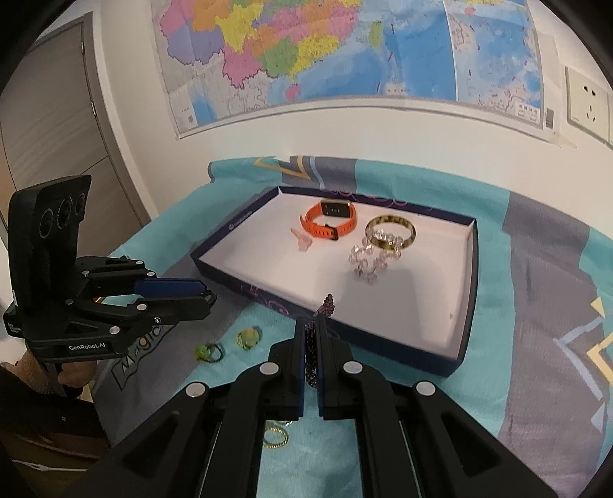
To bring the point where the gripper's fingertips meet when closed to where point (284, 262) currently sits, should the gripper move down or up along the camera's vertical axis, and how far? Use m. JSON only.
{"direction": "up", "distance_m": 0.040}

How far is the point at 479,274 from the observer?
7.83 inches

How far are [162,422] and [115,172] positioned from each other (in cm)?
149.7

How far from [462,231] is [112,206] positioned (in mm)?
1539

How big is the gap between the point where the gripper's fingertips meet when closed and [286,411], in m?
0.065

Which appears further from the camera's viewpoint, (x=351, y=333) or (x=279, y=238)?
(x=279, y=238)

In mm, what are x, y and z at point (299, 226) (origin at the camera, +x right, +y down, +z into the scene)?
(-11, -52, 314)

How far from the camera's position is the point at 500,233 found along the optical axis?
224 mm

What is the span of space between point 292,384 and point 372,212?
264 millimetres

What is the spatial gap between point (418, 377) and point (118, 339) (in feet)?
0.659

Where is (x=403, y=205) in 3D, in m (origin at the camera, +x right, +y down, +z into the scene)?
(0.120, -0.075, 0.269)

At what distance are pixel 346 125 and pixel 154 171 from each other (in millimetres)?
1001

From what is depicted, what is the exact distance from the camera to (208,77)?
397 millimetres

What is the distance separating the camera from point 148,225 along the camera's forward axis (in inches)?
17.24

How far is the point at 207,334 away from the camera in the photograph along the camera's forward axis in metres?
0.213

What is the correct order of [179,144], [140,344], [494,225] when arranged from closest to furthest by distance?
[140,344] < [494,225] < [179,144]

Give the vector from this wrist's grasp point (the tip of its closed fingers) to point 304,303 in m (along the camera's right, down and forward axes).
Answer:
(-0.003, 0.000, 0.090)

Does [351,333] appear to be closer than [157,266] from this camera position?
Yes

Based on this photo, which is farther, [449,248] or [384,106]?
[384,106]

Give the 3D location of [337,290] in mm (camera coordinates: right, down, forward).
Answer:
(29, 24, 224)

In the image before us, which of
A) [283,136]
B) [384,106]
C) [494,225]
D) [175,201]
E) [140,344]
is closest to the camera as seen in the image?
[140,344]

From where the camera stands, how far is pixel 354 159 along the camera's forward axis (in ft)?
1.193

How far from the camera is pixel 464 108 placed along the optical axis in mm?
211

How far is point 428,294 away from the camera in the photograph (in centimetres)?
19.9

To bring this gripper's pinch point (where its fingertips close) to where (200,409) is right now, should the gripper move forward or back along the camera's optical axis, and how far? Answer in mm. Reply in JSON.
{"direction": "back", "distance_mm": 74}

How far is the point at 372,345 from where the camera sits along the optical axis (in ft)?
0.527

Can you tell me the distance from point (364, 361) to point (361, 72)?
1.234ft
